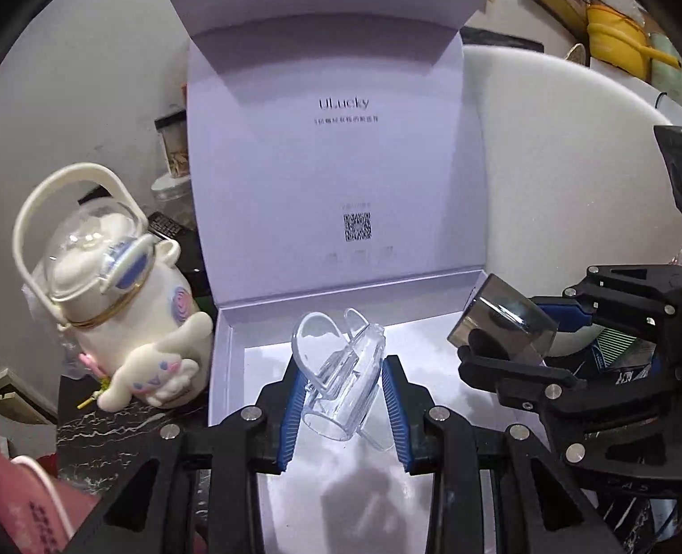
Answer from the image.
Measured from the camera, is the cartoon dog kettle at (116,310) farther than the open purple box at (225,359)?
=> No.
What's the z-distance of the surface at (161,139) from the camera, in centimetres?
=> 24.3
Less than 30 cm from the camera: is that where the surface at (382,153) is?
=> Yes.
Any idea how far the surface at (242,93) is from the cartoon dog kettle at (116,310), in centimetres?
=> 16.0
